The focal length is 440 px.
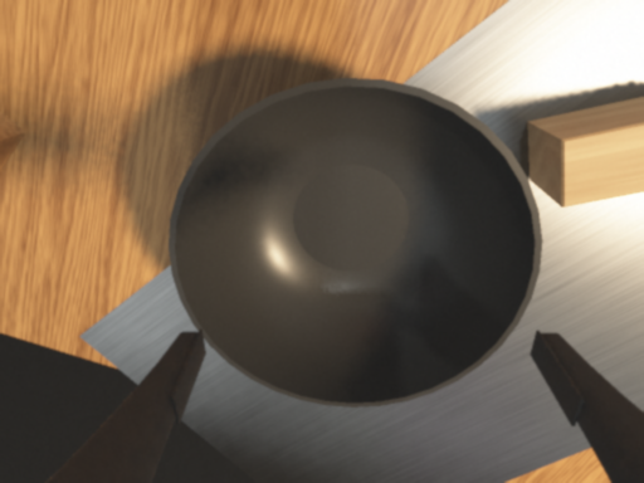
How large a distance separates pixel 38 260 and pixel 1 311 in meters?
0.057

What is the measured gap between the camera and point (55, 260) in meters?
0.284

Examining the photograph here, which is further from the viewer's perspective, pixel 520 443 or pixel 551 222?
pixel 520 443

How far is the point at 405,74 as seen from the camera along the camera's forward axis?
0.728ft

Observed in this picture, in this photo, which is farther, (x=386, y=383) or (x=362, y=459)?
(x=362, y=459)

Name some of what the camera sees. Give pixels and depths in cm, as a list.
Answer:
- bowl [355, 242]: 26.0 cm
- block [589, 154]: 19.1 cm

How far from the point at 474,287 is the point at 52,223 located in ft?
0.838

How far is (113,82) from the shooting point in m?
0.232

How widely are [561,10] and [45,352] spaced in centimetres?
80.1

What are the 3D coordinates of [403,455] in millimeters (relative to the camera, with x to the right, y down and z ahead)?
(64, 168, 343)

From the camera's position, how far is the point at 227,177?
21.9 cm

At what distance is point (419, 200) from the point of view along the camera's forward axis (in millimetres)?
244

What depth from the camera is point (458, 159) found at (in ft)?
0.698

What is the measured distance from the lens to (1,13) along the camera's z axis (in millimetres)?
221

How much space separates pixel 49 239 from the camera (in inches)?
10.92

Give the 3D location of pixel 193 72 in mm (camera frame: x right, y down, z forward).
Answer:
(-67, -88, 228)

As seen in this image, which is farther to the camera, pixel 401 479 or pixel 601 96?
pixel 401 479

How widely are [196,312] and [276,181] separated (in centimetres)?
8.1
